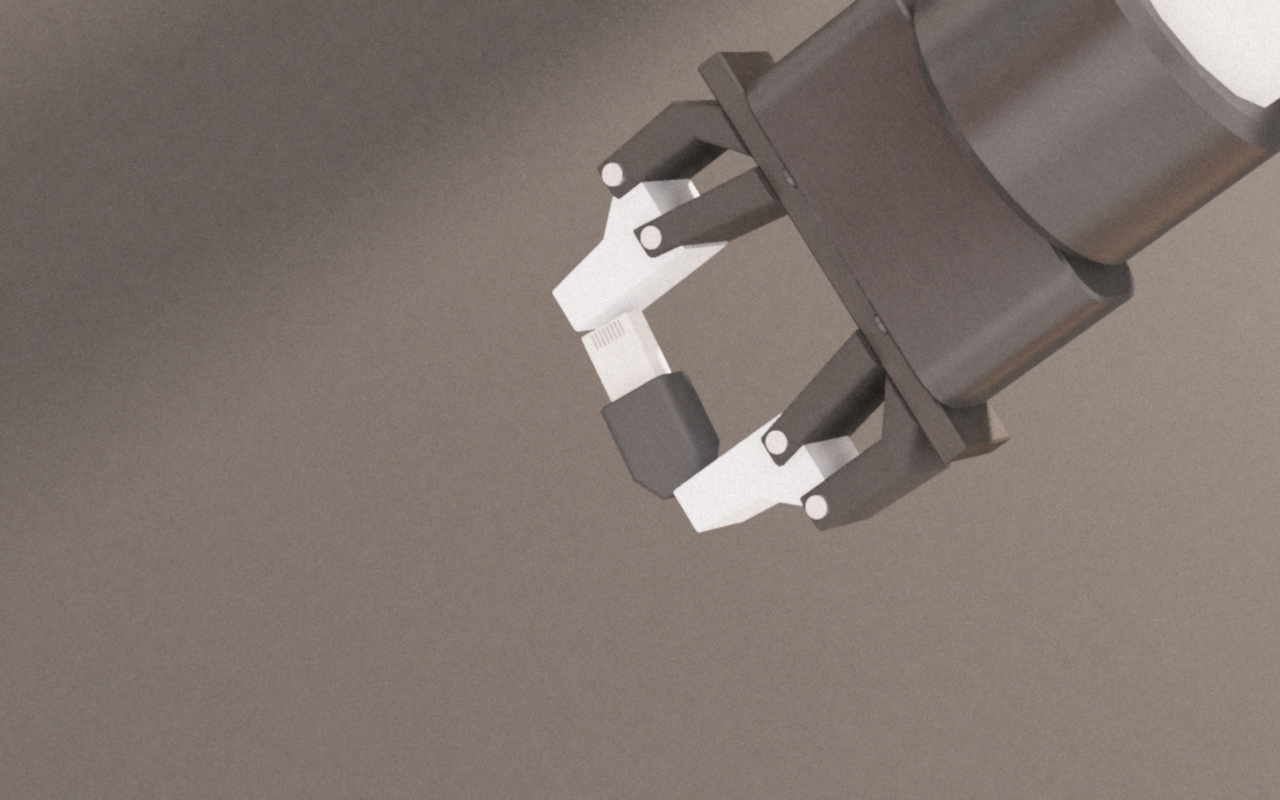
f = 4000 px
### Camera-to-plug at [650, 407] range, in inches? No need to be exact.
31

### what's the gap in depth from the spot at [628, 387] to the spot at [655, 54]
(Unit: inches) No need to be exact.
8

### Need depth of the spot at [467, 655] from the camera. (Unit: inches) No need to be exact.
38

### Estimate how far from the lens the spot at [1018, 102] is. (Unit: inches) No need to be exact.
29

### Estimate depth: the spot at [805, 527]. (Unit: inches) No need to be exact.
39

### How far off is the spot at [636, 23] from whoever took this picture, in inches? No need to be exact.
40

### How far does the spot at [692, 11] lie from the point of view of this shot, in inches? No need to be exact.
40

